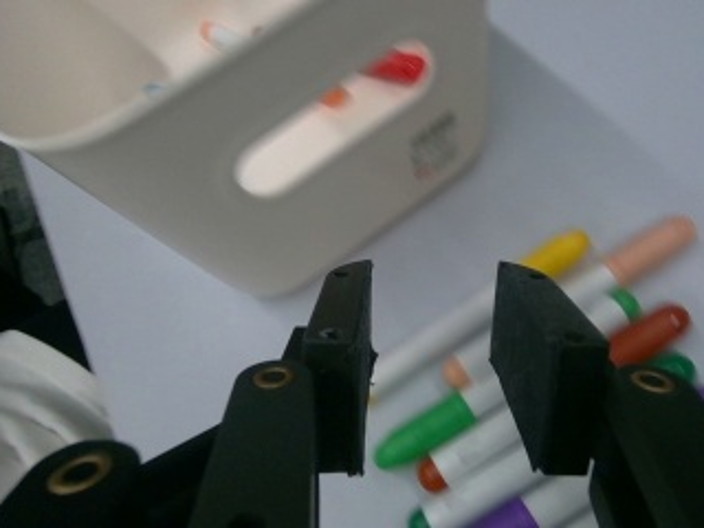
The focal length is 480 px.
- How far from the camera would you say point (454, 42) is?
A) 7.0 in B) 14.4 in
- A)
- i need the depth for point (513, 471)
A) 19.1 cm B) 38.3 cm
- A)
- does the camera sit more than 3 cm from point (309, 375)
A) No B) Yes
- B)
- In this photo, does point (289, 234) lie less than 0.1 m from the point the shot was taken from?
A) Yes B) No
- B)
